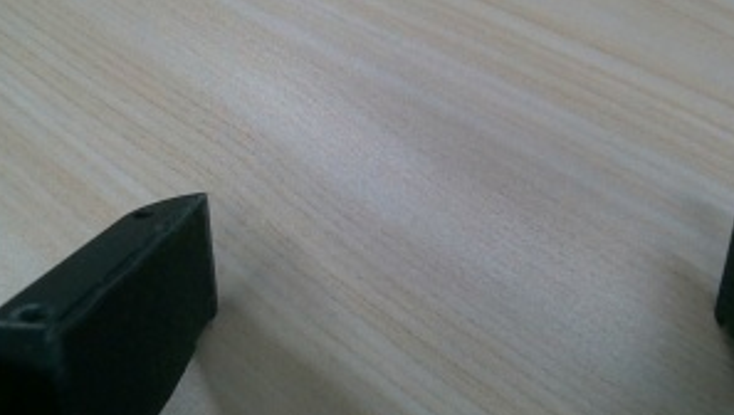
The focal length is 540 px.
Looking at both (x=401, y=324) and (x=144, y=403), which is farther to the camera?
(x=401, y=324)

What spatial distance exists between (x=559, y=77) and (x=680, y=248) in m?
0.045

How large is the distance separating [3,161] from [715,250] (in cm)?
14.5

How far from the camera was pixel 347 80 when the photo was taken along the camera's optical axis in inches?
4.78

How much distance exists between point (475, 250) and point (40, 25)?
117 mm

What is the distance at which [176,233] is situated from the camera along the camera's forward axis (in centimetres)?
7.3

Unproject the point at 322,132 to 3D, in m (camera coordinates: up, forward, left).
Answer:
(0.016, 0.116, 0.009)

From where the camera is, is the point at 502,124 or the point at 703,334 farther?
the point at 502,124

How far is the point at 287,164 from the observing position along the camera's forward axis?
113 millimetres

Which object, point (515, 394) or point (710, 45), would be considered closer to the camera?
point (515, 394)

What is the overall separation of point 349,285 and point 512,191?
37 mm

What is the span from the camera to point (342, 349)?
9.7cm

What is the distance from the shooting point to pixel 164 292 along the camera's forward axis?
0.070 meters

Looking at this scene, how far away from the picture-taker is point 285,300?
0.102 metres

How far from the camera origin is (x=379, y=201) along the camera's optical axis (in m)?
0.108

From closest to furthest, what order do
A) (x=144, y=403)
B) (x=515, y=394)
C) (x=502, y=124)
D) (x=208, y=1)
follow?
1. (x=144, y=403)
2. (x=515, y=394)
3. (x=502, y=124)
4. (x=208, y=1)

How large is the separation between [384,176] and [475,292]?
0.030m

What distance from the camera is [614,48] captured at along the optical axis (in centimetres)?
12.0

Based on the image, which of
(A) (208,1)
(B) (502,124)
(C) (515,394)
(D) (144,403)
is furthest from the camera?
(A) (208,1)

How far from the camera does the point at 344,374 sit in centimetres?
9.5

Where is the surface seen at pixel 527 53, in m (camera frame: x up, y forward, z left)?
(0.036, 0.121, -0.038)

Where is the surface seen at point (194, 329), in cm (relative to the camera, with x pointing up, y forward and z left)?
(-1.7, 8.0, 2.4)
